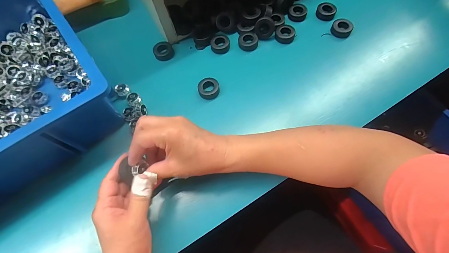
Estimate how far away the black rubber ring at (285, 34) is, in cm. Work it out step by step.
Endpoints: (274, 34), (295, 34)
Physical size ≈ 4.1 cm
Size in the image = 295 − 274 = 21 px
Focal length ≈ 230 px
Distance from the camera = focal length × physical size / size in the image = 230 × 4.1 / 21 = 44.9 cm
